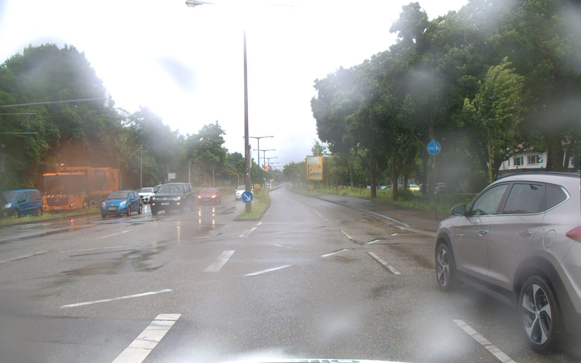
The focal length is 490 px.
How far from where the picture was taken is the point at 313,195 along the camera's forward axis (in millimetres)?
72525

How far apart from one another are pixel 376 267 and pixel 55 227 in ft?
101

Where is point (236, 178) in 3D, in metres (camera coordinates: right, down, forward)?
(-2.84, -0.01, 23.59)

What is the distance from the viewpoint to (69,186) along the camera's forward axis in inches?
1398

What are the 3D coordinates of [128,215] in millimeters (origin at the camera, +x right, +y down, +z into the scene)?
(-9616, 2038, 28096)

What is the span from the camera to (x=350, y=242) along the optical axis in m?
13.5

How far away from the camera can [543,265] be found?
459cm

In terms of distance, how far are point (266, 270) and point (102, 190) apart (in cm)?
3412

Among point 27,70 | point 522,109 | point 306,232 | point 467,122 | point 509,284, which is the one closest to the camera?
point 509,284

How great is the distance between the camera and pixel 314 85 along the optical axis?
51279 mm

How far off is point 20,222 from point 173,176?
46.2 m

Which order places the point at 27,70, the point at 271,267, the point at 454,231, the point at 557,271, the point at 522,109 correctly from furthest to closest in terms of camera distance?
1. the point at 27,70
2. the point at 522,109
3. the point at 271,267
4. the point at 454,231
5. the point at 557,271

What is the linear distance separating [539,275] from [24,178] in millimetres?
62599

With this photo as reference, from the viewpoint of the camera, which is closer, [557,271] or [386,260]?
[557,271]

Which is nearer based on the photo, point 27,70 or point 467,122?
point 467,122

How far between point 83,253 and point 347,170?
61.0 metres

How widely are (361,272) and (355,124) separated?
3119cm

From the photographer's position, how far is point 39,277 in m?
8.22

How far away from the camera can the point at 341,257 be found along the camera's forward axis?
10.4 meters

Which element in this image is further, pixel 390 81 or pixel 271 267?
pixel 390 81

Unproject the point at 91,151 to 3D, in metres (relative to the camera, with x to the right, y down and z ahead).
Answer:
(-28.75, -3.62, 68.91)

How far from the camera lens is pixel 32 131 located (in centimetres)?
5244

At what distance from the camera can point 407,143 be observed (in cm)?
3510
